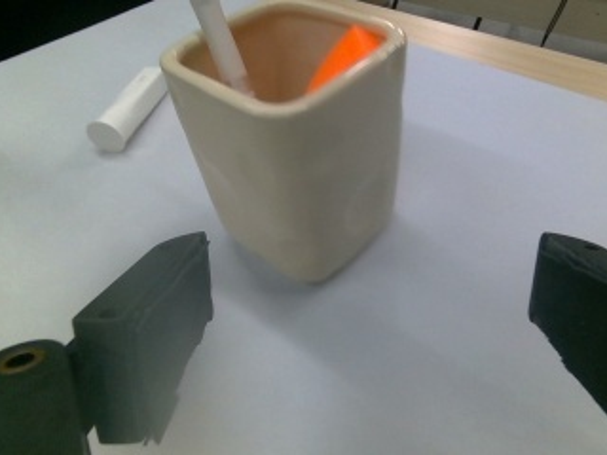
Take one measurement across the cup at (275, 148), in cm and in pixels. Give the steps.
Real size ~ 9.8 cm
Edge pixels: (202, 177), (402, 98)
Size in the image = sqrt((402 - 202)**2 + (177 - 98)**2) = 215 px
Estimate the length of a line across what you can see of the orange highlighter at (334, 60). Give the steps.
Real size ~ 3.0 cm
Edge pixels: (312, 78), (370, 32)
Size in the image = sqrt((370 - 312)**2 + (78 - 32)**2) = 74 px
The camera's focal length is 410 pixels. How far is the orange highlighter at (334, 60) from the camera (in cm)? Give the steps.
Distance = focal length * real size / size in the image = 410 * 3.0 / 74 = 16.6 cm
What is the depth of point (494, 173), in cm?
26.2
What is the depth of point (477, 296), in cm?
20.4
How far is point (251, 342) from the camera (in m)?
0.196
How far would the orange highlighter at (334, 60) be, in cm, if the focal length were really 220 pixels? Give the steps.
Distance = focal length * real size / size in the image = 220 * 3.0 / 74 = 8.9 cm
